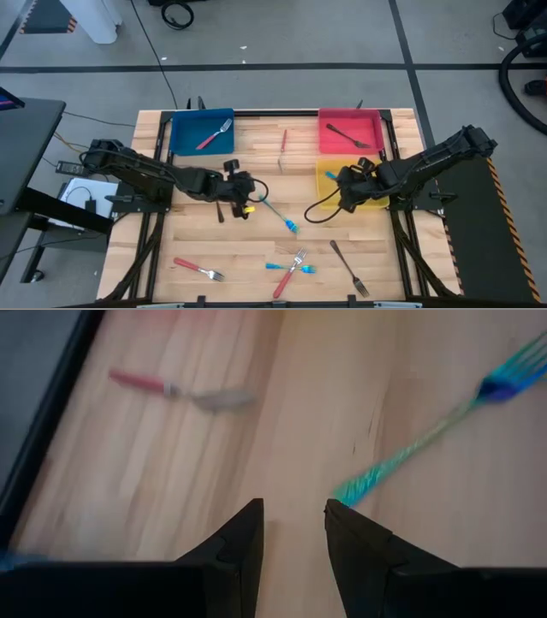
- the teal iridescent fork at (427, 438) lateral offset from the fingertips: Right 111 mm
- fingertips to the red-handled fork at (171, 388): 250 mm
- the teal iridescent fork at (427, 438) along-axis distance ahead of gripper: 118 mm
